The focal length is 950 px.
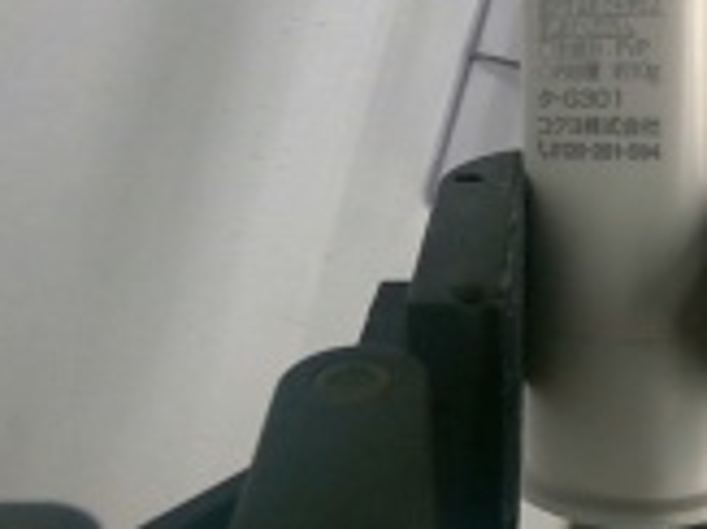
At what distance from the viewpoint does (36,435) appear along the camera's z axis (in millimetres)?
176

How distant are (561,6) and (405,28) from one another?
14.4 cm

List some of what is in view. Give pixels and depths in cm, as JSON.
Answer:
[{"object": "white plastic stick-shaped tube", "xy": [618, 67], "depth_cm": 7.8}]

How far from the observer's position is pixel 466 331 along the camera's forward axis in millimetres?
71

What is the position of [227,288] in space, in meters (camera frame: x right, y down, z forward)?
(-0.024, 0.004, 0.202)

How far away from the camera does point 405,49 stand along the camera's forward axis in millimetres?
224

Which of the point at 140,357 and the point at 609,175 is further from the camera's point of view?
the point at 140,357

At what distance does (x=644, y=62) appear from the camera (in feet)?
0.253

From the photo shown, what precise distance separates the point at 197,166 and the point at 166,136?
0.033 feet

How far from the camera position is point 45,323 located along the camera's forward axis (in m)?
0.169

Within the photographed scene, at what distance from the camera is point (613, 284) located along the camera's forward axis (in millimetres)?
84

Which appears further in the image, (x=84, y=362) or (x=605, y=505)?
(x=84, y=362)

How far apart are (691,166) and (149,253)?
0.123 m

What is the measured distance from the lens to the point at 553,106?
0.083m

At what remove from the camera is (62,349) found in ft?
0.571

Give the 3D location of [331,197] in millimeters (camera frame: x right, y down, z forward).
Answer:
(-4, -16, 220)

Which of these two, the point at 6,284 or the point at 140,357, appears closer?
the point at 6,284
